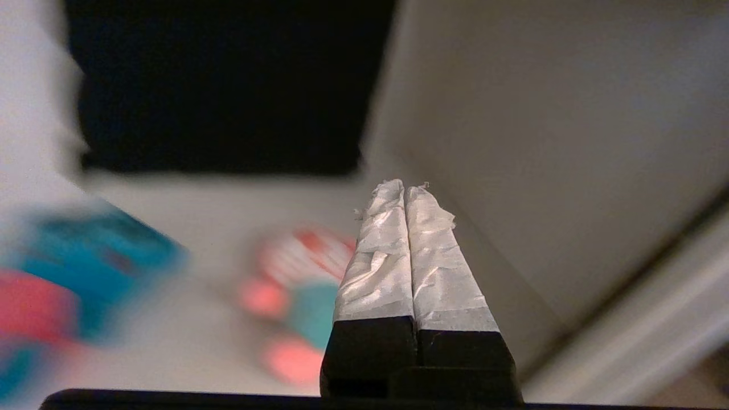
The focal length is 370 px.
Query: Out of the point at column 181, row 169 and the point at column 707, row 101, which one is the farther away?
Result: The point at column 181, row 169.
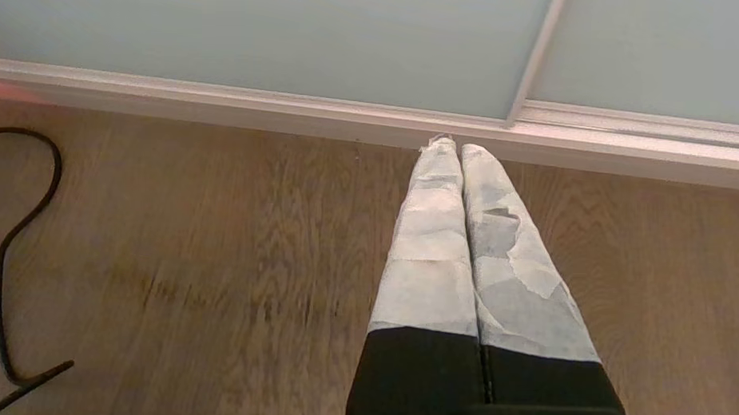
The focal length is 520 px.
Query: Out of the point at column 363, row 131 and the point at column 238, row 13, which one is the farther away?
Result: The point at column 363, row 131.
